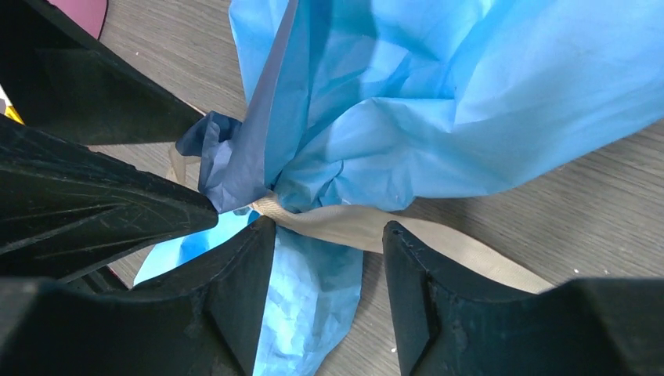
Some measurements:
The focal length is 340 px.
Please compare point (100, 80) and point (185, 121) and say which is nearer to the camera.
Point (100, 80) is closer to the camera.
How far is point (498, 272) located from point (278, 229)?
Just about 11.7 centimeters.
Let me know the depth of point (278, 229).
I'd estimate 16.1 centimeters.
Which lies at a shorter distance from the camera: point (167, 298) or point (380, 39)?
Should be point (167, 298).
